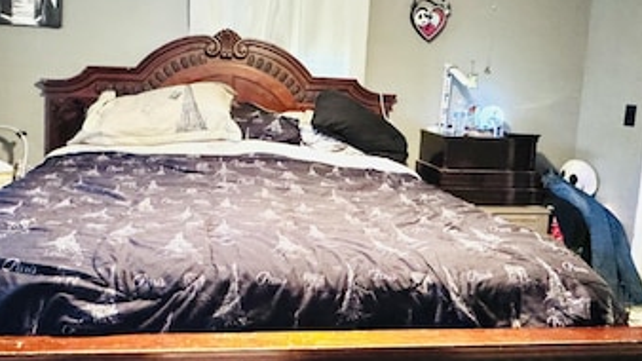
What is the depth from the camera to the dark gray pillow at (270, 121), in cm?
306.6
